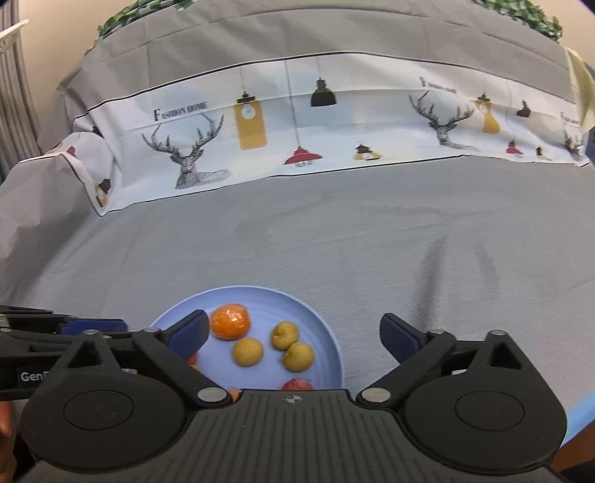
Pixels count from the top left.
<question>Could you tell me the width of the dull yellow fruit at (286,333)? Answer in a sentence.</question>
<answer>I'd say 2.8 cm.</answer>
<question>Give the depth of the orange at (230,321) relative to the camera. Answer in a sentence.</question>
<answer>The camera is 24.9 cm from the orange at (230,321).</answer>
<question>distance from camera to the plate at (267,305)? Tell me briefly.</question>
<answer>About 27.7 cm.</answer>
